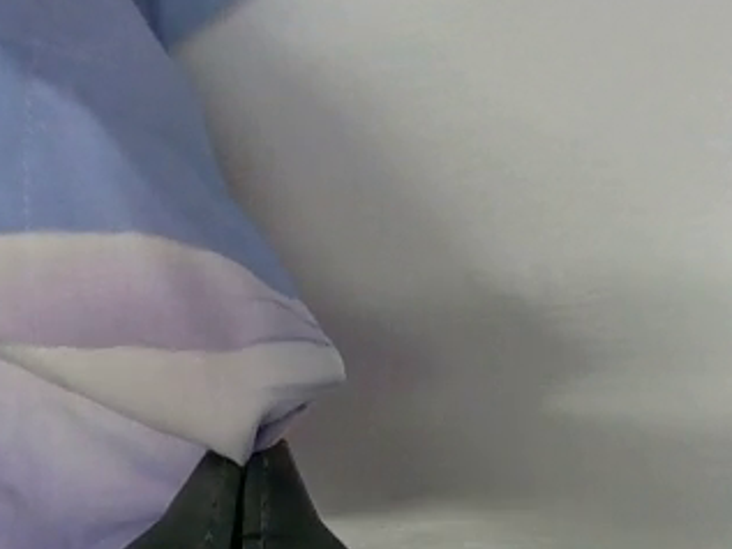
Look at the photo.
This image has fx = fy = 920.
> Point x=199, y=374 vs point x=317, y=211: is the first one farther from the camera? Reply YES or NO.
NO.
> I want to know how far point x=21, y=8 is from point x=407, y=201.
Around 0.099 metres.
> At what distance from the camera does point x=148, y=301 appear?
Around 0.148 metres.
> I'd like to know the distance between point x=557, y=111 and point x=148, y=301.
Around 0.113 metres.
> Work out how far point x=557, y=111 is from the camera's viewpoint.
Around 0.217 metres.
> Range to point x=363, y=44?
Around 0.238 metres.
